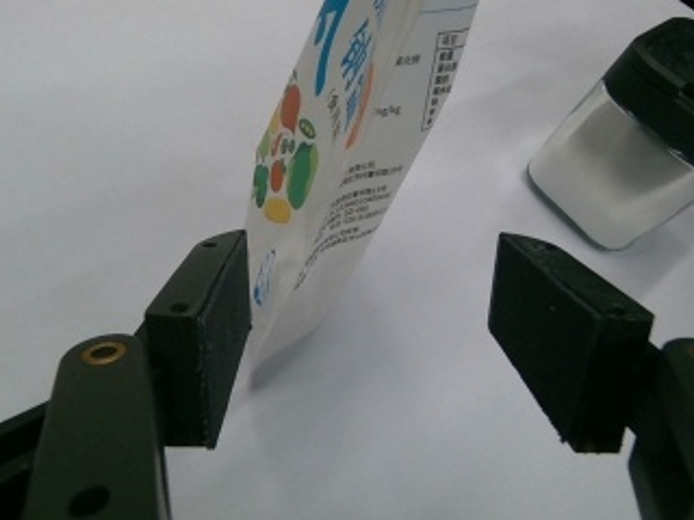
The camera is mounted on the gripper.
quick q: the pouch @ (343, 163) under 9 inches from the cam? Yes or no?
Yes.
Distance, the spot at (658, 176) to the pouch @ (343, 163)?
I get 6.9 inches.
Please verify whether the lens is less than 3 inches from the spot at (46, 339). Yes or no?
No.
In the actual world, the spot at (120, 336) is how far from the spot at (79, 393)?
Estimated: 0.5 inches.
